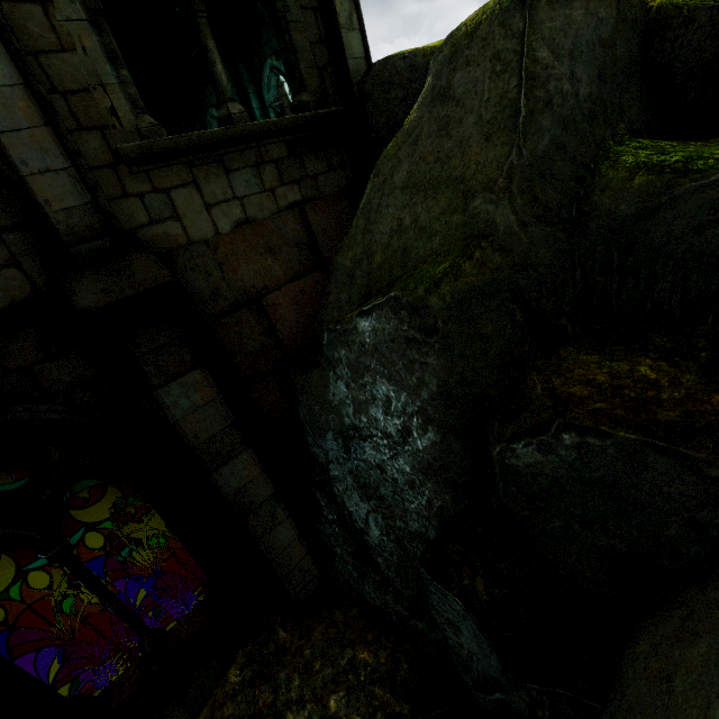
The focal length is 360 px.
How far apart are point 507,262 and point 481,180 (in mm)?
629

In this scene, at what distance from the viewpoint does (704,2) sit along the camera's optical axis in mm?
2338

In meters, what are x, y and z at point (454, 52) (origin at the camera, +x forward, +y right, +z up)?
(2.65, 0.70, 2.27)

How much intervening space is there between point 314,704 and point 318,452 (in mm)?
2765

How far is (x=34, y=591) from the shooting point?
714cm

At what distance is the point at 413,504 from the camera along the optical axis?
346 centimetres

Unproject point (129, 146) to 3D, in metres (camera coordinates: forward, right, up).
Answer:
(3.29, -2.10, 1.95)

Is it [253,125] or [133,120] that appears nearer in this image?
[133,120]

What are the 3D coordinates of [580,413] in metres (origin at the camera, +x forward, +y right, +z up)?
(2.08, 1.28, -0.32)

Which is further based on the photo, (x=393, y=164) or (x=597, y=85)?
(x=393, y=164)

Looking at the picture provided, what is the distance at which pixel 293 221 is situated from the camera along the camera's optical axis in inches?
187

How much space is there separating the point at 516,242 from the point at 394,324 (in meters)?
1.04

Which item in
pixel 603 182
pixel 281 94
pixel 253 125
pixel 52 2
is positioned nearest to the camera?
pixel 603 182

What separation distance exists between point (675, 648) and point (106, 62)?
5767 mm

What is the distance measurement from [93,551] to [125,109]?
8476 millimetres

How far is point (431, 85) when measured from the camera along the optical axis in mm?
2863

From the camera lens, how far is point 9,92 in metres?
2.77

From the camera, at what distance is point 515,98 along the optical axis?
2375 millimetres

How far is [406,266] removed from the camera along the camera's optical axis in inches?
129

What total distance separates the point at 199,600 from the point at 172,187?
5.64m

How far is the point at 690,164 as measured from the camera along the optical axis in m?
2.08

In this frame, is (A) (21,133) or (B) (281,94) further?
(B) (281,94)

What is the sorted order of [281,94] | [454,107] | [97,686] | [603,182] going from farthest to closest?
[281,94] > [97,686] > [454,107] > [603,182]
